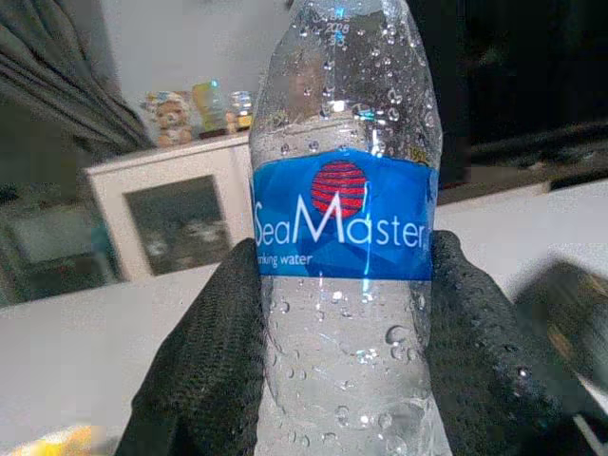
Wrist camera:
Question: In the photo, compared with the blue label, is the bottle down or up?
Answer: up

Question: Is the blue label narrow enough for the fingers, given they open to 0.4 in?
Answer: no

